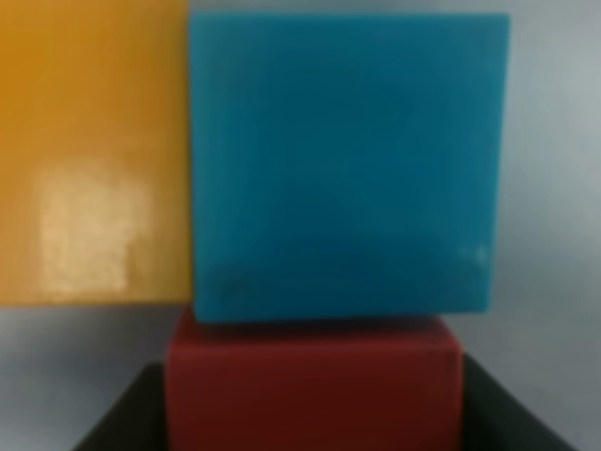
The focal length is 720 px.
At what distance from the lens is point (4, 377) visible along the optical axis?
5.78 inches

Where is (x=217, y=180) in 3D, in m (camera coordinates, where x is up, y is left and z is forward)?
(0.006, 0.012, 0.104)

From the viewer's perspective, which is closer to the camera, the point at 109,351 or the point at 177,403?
the point at 177,403

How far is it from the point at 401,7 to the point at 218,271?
2.72 inches

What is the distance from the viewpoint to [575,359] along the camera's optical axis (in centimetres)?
15.5

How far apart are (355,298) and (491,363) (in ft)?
0.190

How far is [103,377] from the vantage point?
14.9cm

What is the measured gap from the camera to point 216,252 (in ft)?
0.345

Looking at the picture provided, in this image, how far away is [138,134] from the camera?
0.343 feet

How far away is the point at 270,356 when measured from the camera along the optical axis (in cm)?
11.3

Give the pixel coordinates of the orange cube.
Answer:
(36,144)

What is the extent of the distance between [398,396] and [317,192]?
35 mm

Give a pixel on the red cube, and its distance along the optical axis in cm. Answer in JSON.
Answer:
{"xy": [315, 403], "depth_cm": 11.4}

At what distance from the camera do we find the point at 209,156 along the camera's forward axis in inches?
4.05

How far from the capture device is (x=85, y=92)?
0.338 feet

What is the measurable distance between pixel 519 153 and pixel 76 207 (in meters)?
0.087

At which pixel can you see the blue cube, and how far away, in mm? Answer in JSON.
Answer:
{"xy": [345, 164], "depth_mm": 105}

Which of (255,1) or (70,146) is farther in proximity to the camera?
(255,1)

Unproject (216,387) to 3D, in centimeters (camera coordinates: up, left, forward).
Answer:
(-2.5, 1.3, 11.3)
